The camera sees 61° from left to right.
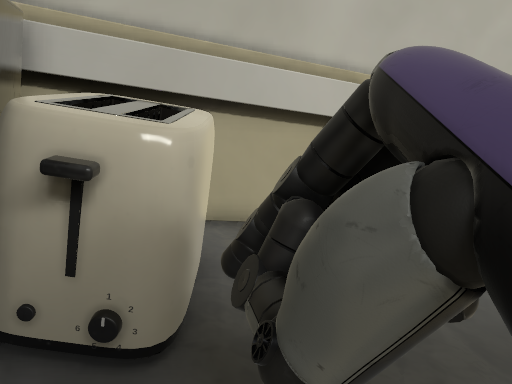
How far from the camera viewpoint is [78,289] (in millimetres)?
328

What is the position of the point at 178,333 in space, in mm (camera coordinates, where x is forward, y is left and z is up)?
(403, 71, -130)

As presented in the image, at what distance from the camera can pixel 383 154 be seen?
0.243 meters

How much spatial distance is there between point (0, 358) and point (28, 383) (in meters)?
0.039

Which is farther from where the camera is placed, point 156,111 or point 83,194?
point 156,111

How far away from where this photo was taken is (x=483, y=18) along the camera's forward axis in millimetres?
835

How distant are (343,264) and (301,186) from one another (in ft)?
0.367

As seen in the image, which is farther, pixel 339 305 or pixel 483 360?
pixel 483 360

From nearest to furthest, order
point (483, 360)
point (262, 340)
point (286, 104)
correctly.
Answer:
point (262, 340) → point (483, 360) → point (286, 104)

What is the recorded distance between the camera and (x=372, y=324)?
13.2 cm

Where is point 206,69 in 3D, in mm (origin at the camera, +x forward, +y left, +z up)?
(630, 71, 176)

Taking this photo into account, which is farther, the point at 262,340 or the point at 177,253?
the point at 177,253

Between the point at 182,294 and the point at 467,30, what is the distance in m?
0.758

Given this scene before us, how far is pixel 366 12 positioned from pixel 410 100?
657 millimetres

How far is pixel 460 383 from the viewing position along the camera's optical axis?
401mm

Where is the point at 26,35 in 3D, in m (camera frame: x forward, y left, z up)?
(0.539, 0.282, 0.192)

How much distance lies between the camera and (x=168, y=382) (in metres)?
0.338

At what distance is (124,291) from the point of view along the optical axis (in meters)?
0.331

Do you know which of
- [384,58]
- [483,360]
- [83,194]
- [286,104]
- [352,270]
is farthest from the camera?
[286,104]

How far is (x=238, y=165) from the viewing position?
721 millimetres

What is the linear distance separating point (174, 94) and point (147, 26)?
0.330 ft

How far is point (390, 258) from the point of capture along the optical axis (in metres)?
0.124

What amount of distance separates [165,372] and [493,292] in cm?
30.0
